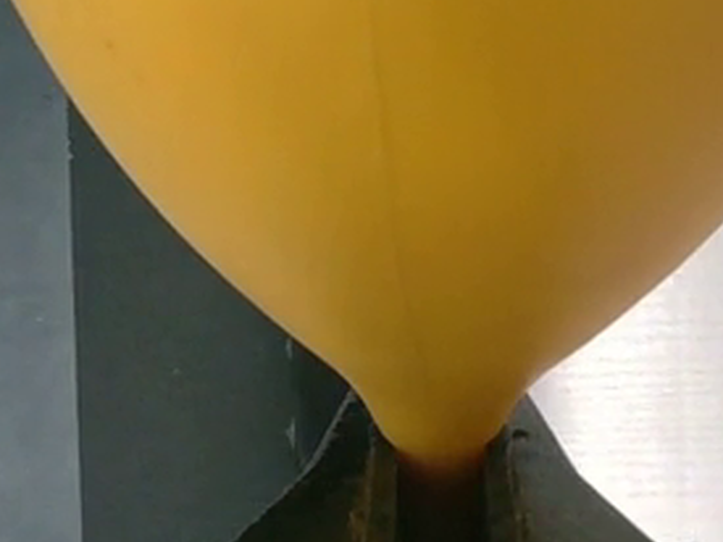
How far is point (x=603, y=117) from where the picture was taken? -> 7.4 centimetres.
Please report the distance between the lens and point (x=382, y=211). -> 7.8 centimetres.
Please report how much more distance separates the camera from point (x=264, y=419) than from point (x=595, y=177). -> 27.8 centimetres.
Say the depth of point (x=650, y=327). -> 34.0 centimetres.
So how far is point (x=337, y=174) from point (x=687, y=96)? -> 2.4 centimetres.
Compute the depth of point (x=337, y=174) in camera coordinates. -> 7.6 centimetres.
